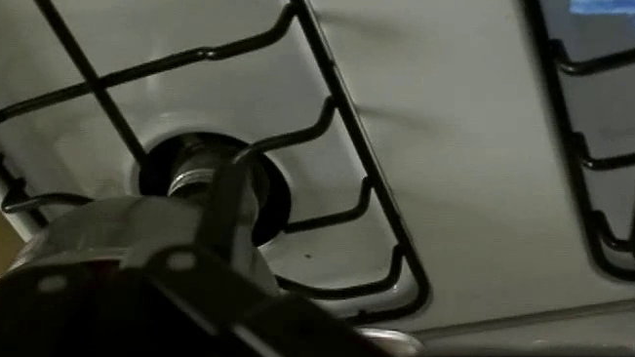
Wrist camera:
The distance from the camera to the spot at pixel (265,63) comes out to three hundred ninety-four millimetres.
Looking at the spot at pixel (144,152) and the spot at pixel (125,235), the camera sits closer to the spot at pixel (125,235).
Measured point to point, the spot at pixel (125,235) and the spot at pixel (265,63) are one hundred twenty-four millimetres apart.
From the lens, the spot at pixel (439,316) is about four hundred eighty millimetres away.
